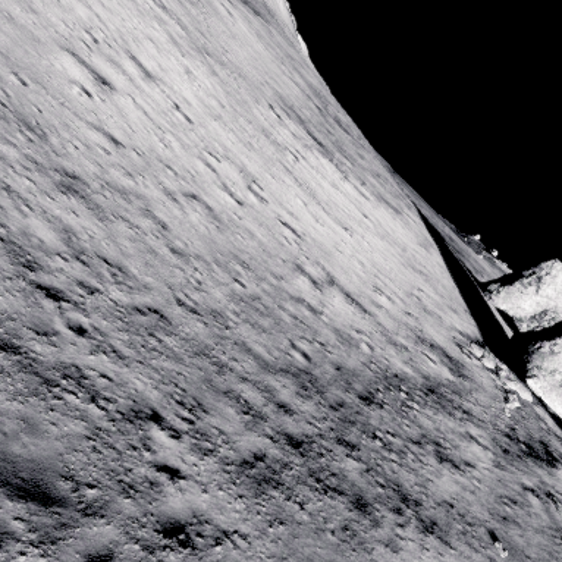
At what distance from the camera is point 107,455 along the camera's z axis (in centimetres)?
764

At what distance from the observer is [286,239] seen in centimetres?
1885

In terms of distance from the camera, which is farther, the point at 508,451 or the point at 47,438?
the point at 508,451

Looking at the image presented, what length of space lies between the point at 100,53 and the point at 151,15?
6163 millimetres

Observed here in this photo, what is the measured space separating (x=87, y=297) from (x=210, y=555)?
18.4 ft

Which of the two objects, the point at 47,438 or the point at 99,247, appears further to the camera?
the point at 99,247

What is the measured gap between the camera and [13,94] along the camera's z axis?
12.7 m

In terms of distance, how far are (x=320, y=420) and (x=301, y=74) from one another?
107ft

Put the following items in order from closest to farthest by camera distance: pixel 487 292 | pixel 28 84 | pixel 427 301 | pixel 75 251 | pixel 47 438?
pixel 47 438, pixel 75 251, pixel 28 84, pixel 427 301, pixel 487 292

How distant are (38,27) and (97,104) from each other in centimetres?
283

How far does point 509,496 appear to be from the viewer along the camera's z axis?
15904 millimetres

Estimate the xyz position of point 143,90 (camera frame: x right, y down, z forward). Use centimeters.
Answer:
(-476, -662, 1792)

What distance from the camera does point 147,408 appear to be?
8921 mm

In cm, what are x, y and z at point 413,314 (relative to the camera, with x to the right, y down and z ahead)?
(658, 174, 2256)

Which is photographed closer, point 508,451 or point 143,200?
point 143,200

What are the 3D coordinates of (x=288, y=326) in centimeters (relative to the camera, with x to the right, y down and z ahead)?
(30, 150, 1470)

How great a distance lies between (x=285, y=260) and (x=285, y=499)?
9.77 meters

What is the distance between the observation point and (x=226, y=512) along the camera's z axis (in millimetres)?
8329

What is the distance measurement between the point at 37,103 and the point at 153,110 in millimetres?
4896

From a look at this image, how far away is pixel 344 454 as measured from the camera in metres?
11.9

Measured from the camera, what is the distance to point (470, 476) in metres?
15.3

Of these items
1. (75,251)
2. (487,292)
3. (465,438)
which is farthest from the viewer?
(487,292)

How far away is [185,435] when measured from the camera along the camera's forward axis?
905 centimetres
